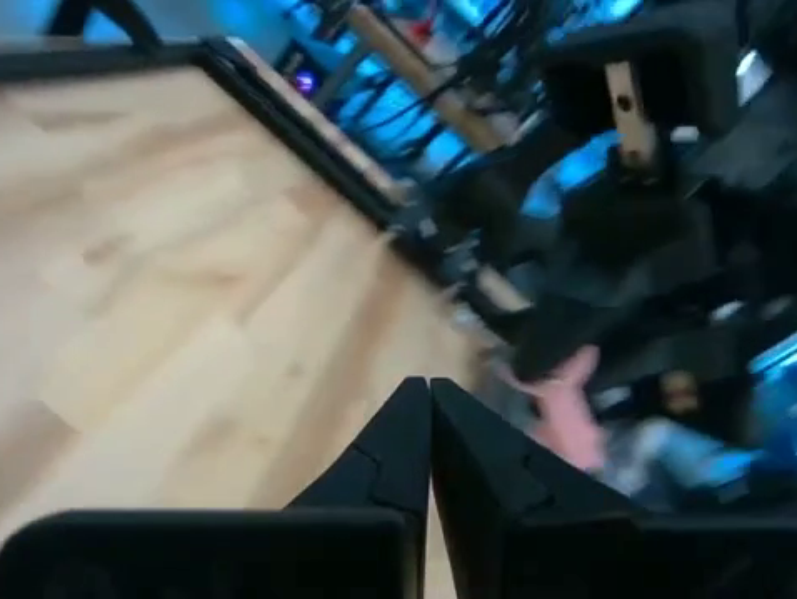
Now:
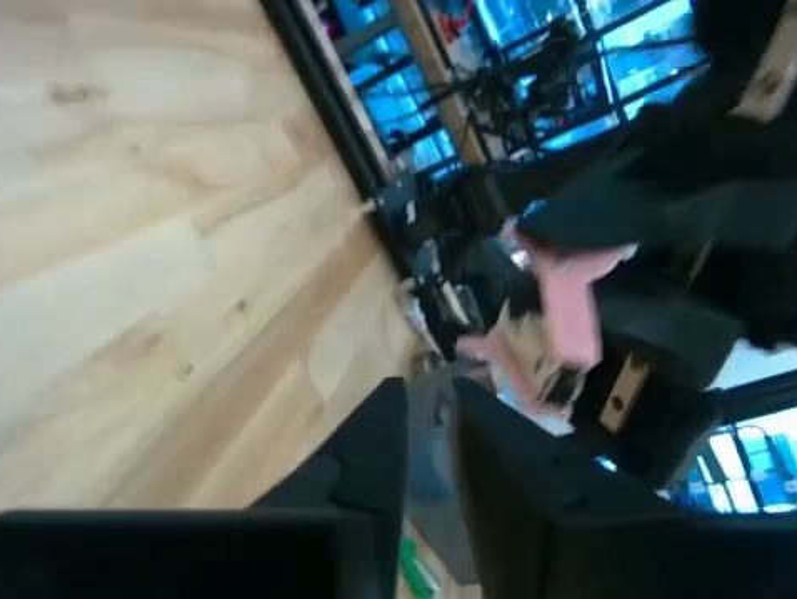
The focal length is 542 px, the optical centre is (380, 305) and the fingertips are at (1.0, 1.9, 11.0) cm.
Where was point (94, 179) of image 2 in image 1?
[136, 311]
